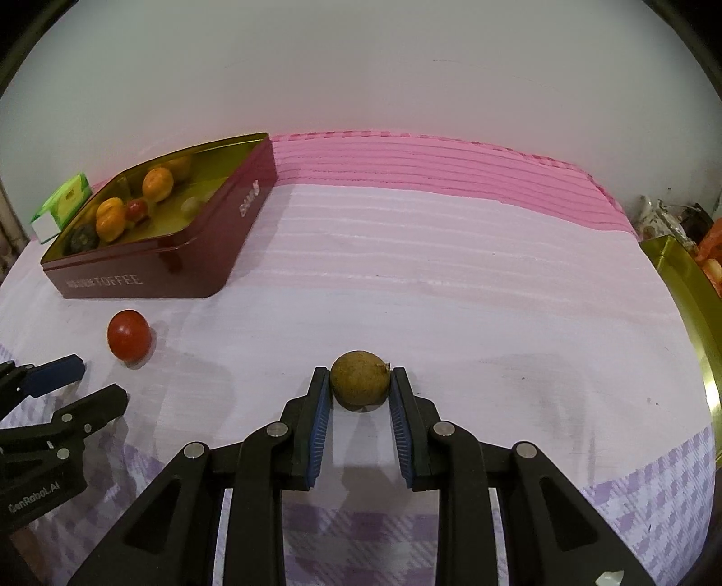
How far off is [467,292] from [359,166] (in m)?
0.187

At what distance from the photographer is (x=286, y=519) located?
89 millimetres

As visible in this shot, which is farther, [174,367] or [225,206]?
[225,206]

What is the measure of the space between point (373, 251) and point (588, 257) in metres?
0.206

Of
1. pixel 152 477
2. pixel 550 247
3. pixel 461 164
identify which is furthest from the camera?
pixel 461 164

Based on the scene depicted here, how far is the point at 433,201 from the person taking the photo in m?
0.228

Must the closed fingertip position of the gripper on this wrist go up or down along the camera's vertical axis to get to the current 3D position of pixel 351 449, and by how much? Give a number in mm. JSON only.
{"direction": "down", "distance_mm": 26}

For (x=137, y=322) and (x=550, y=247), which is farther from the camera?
(x=550, y=247)

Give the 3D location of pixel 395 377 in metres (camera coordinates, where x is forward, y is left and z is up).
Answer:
(0.110, -0.014, -0.029)

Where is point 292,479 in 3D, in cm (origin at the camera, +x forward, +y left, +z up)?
(6.4, 1.8, -4.7)

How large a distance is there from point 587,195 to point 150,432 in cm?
49.7

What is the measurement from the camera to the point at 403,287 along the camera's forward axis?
0.166 meters

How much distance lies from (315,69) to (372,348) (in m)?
0.366

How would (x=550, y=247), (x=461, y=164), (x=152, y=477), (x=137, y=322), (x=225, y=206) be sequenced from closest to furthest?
(x=152, y=477), (x=137, y=322), (x=225, y=206), (x=550, y=247), (x=461, y=164)

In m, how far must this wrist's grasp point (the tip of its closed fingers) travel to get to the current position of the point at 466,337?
0.062

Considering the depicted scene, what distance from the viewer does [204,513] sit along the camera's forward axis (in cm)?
4.7

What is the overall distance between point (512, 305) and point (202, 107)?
0.479 metres

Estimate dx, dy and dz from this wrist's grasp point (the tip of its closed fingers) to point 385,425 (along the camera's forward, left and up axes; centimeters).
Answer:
(-1.2, -1.0, -1.7)

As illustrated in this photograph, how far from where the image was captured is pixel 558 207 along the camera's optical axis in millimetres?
243

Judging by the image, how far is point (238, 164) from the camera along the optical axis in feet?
0.833

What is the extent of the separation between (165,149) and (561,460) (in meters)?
0.620

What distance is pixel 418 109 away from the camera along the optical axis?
0.997 ft

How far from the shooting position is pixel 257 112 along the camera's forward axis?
0.314 meters

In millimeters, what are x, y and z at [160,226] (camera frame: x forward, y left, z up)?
(222, 204, 82)

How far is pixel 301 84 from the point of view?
0.932ft

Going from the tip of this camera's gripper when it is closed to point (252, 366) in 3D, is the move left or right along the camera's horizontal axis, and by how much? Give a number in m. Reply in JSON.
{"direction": "left", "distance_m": 0.057}

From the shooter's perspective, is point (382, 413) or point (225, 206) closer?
point (382, 413)
